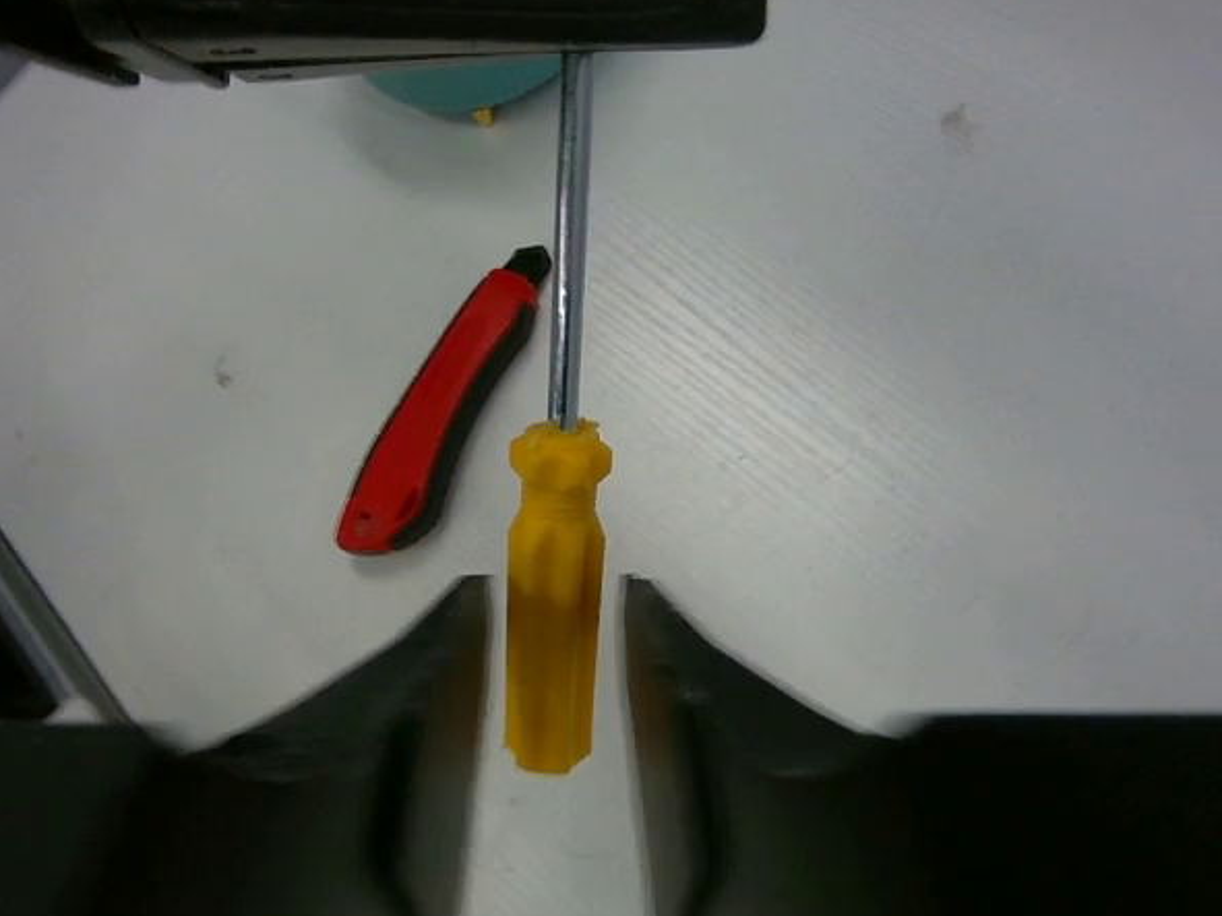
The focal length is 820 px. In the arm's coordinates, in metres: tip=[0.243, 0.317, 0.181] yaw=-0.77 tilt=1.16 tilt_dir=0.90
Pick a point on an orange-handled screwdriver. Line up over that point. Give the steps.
Orange-handled screwdriver: at (553, 608)
Where the gripper would land: (553, 594)
Gap right in the picture ≈ 0.003 m
Gap up in the picture ≈ -0.004 m
Picture right, in the arm's axes = (cos(yaw), sin(yaw)) = (cos(-0.77), sin(-0.77)) = (0.718, -0.696)
Picture up, in the arm's axes = (-sin(yaw), cos(yaw)) = (0.696, 0.718)
Move = gap right · picture right + gap up · picture up = 0.003 · (0.718, -0.696) + (-0.004) · (0.696, 0.718) = (-0.001, -0.005) m
Goal = tip + move = (0.243, 0.317) + (-0.001, -0.005) = (0.242, 0.312) m
Distance to move = √((-0.001)² + (-0.005)²) = 0.005 m
Lined up already (within 0.02 m)? 0.005 < 0.02, so yes
